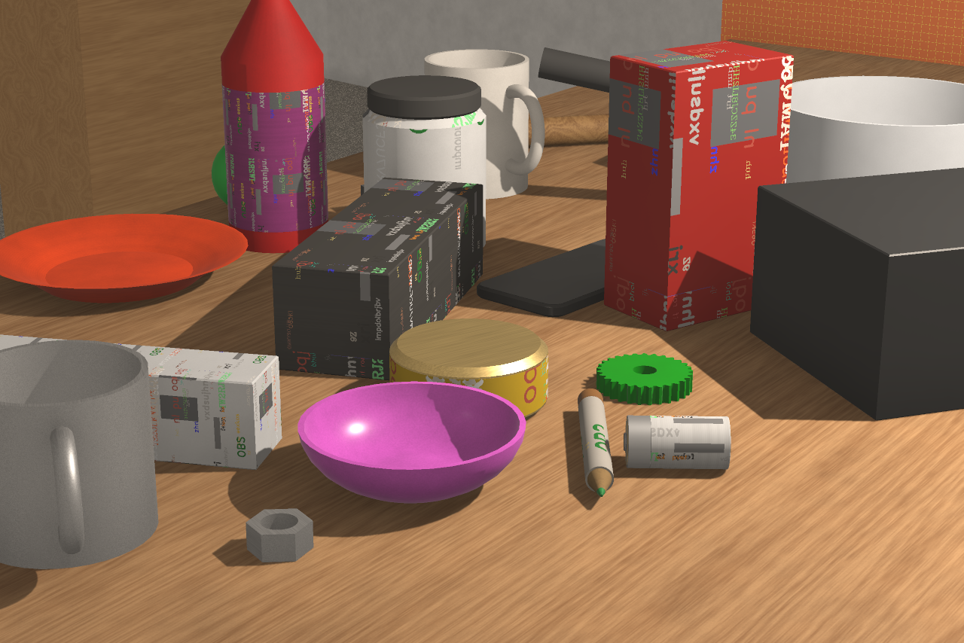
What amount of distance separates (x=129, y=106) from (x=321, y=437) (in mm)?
2746

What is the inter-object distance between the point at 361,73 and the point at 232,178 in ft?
14.971

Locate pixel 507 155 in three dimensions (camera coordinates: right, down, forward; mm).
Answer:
(20, -127, 1330)

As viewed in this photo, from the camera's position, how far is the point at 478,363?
89.8cm

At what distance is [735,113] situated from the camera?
1.031m

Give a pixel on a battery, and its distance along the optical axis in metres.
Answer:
(677, 442), 0.843 metres

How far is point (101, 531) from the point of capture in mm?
759

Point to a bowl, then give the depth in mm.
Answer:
[412, 439], 875 mm

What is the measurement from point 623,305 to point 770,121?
0.470ft

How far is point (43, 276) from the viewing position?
44.65 inches

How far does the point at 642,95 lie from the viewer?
1023 mm

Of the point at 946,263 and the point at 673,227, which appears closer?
the point at 946,263

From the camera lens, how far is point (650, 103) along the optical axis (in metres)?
1.019

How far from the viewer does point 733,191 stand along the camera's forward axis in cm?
104.8

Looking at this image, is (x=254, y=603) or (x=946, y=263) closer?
(x=254, y=603)

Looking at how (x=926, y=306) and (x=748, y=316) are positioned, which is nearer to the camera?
(x=926, y=306)

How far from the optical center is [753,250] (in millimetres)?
1071

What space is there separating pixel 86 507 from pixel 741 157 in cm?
47.3

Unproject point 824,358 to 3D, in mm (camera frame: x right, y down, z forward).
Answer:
(190, 21, 961)
